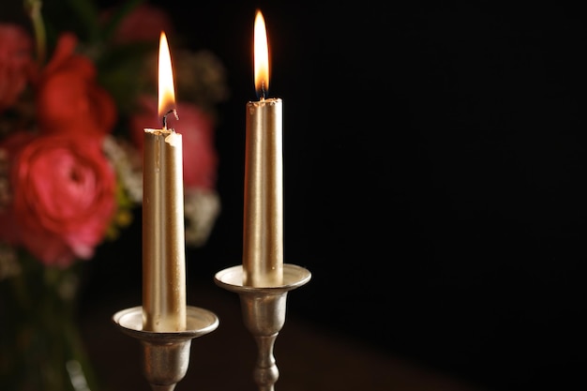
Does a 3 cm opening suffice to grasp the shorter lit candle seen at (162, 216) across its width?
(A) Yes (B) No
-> (A)
